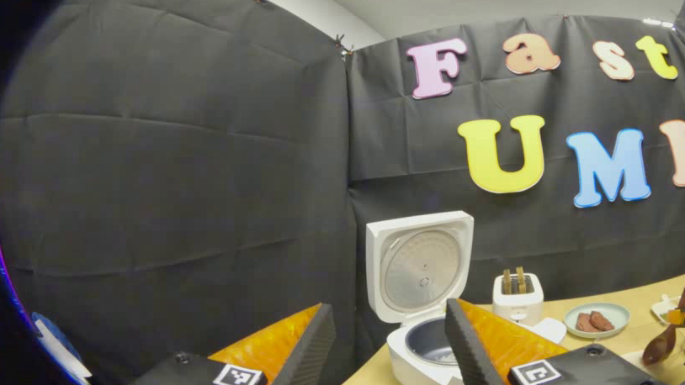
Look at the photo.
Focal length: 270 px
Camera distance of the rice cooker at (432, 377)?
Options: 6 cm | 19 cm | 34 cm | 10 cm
34 cm
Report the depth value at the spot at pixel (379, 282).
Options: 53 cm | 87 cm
53 cm
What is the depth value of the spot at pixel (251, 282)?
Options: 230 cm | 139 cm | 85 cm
85 cm
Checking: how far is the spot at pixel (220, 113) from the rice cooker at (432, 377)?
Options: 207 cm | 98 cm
98 cm
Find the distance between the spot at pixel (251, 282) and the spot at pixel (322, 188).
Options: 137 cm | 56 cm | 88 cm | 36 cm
56 cm
